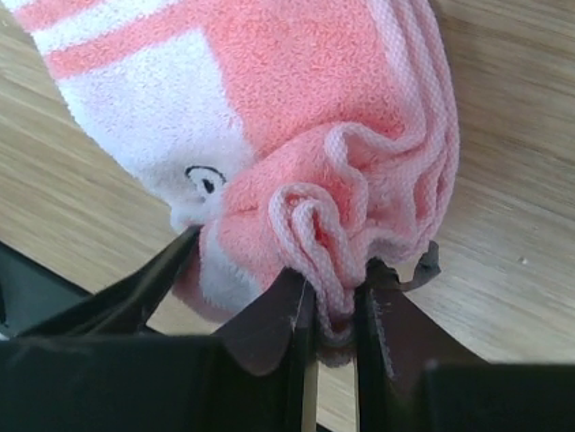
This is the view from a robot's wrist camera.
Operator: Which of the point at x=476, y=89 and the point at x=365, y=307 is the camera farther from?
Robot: That would be the point at x=476, y=89.
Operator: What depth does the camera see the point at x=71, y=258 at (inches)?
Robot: I'd say 12.3 inches.
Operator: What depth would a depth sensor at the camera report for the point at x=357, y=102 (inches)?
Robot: 5.4 inches, roughly.
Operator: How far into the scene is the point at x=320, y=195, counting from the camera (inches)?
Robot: It's roughly 4.7 inches from the lens.
